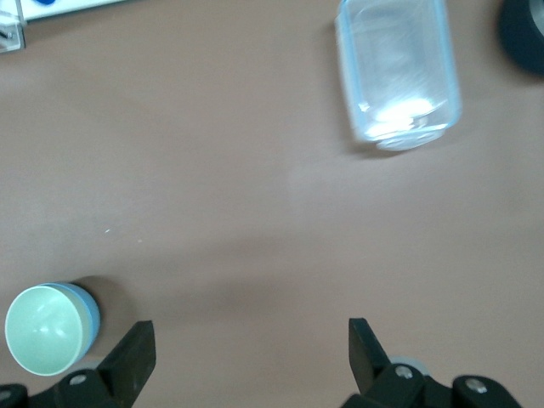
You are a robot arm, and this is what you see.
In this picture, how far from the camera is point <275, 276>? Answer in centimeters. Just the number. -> 52.8
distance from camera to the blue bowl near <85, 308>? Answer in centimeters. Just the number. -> 49.6
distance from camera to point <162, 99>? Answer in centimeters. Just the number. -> 53.2
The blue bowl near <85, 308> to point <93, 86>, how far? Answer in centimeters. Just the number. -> 35.7
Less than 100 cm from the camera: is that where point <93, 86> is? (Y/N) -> Y
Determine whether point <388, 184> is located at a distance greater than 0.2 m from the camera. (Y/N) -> Y
